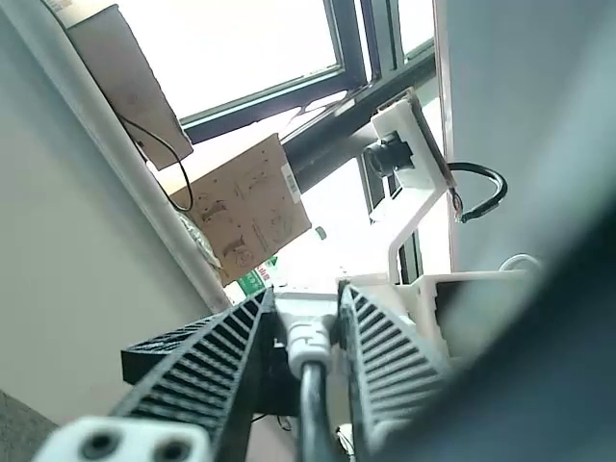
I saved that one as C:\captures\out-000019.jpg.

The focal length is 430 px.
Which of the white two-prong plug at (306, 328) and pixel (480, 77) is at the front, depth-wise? white two-prong plug at (306, 328)
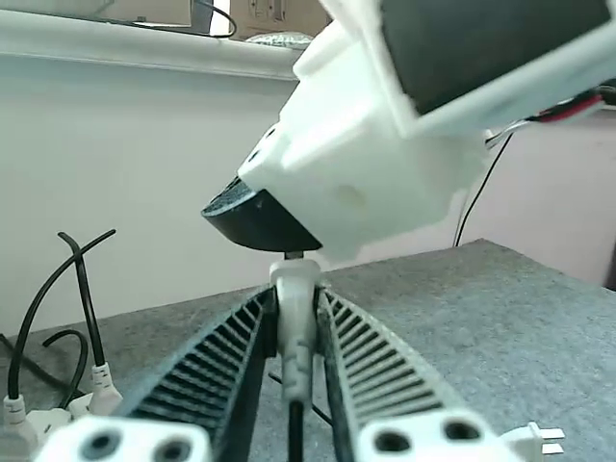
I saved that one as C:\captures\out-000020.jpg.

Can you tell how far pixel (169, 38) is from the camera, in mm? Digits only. 386
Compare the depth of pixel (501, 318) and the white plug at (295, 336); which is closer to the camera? white plug at (295, 336)
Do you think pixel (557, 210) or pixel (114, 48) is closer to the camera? pixel (114, 48)
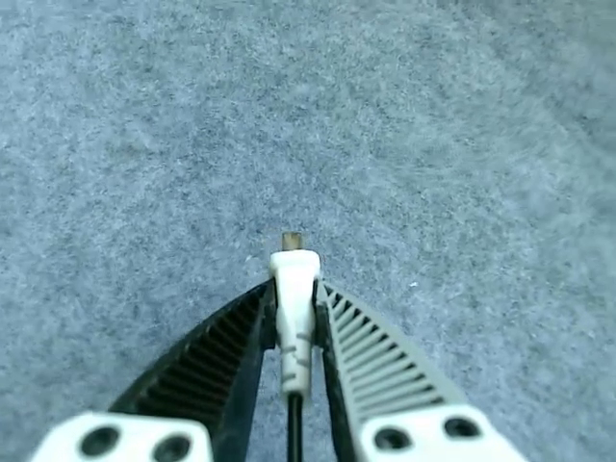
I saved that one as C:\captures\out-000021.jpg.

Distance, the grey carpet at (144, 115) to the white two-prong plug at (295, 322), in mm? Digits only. 131
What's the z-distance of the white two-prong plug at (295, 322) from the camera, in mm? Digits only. 119
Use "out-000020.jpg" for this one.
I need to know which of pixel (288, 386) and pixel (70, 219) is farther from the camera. pixel (70, 219)
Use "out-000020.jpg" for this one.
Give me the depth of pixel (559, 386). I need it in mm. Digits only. 392
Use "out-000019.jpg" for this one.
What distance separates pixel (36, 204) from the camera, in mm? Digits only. 443
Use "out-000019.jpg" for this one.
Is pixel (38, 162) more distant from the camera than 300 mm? Yep
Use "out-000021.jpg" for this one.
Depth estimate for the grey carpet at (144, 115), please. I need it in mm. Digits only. 198
